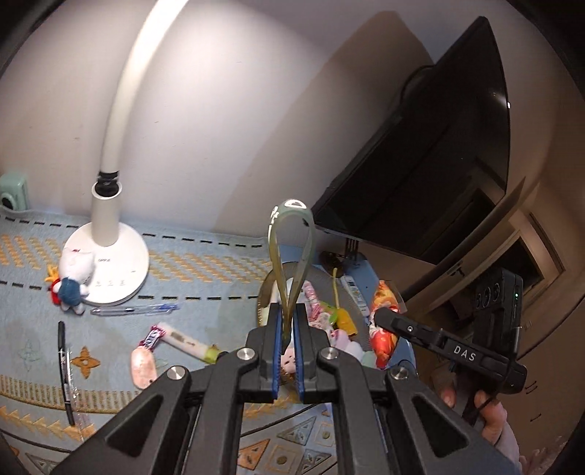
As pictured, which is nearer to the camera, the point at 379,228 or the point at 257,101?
the point at 257,101

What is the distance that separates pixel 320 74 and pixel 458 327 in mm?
4692

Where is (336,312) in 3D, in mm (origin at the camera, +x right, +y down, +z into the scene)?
(95, 116, 414)

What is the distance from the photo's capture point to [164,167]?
0.988 feet

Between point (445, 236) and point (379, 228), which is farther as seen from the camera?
point (445, 236)

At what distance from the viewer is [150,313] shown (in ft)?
0.919

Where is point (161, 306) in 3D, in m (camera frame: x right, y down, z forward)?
(-0.188, 0.081, 0.292)

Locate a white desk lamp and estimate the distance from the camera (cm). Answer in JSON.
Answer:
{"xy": [106, 208], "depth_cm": 22.9}

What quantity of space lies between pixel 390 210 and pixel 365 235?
0.078 m

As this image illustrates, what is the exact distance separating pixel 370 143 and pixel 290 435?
1.523 feet

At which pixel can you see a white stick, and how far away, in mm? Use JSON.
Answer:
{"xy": [185, 341], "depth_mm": 278}

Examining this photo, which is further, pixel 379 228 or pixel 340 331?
pixel 379 228

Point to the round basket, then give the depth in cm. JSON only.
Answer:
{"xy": [264, 292], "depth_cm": 34.3}

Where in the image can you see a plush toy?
(71,280)

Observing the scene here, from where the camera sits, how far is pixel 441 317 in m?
3.031

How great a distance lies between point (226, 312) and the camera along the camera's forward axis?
36.4 centimetres

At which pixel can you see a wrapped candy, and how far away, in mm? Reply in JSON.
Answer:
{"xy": [151, 337], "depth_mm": 248}

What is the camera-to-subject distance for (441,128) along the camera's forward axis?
275 mm

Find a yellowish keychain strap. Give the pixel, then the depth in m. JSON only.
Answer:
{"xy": [291, 252], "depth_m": 0.581}

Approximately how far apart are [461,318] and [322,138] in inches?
182.79

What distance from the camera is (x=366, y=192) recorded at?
34.8 cm

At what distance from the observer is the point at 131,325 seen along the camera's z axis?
0.252 metres

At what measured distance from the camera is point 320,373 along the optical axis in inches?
2.86
